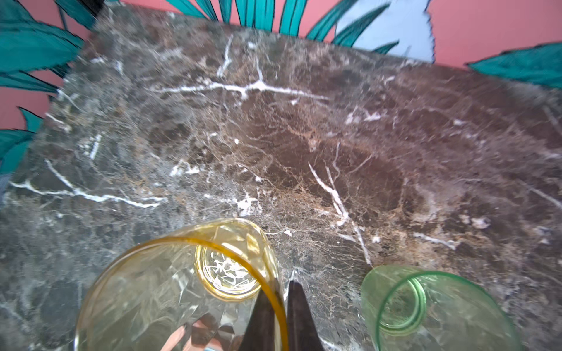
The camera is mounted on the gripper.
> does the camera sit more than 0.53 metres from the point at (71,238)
No
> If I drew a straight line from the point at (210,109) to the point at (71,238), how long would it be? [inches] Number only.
10.5
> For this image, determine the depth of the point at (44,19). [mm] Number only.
354
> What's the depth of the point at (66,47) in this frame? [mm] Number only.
389
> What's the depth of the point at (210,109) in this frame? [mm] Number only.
293
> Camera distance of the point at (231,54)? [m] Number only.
0.306
